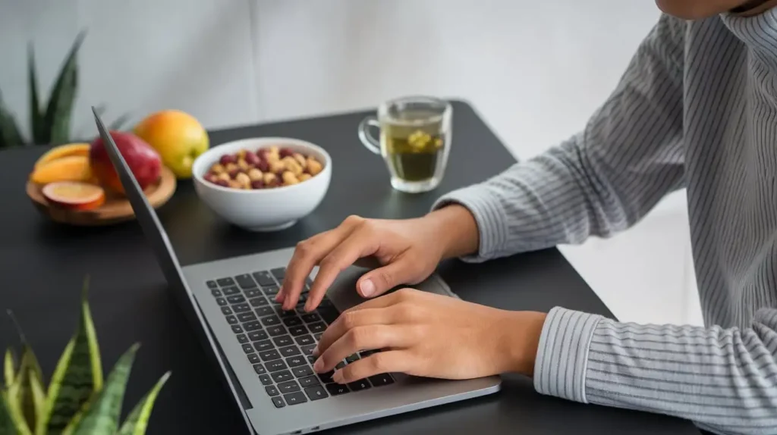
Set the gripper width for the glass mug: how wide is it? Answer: 0.11m
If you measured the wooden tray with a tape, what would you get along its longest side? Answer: 0.16m
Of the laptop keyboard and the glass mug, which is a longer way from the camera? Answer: the glass mug
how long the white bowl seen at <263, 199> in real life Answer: 0.16m
